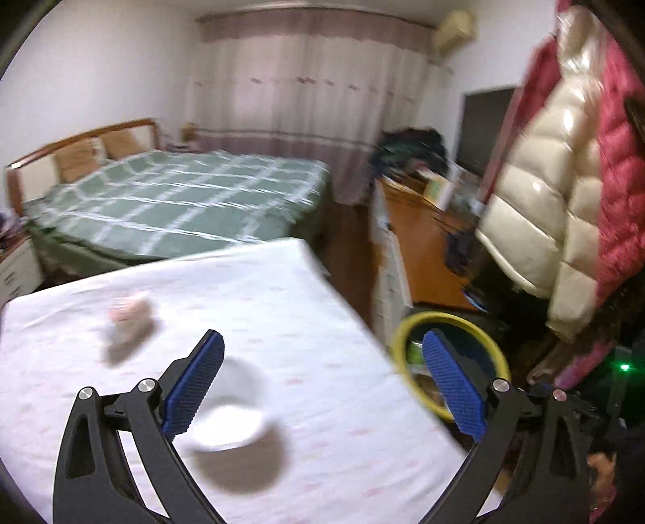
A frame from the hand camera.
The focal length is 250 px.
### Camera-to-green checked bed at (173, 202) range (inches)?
41.9 inches

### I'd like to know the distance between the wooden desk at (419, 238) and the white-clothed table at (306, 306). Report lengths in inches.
34.0 inches

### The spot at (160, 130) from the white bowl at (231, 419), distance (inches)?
130.5 inches

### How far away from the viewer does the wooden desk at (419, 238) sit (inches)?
41.5 inches

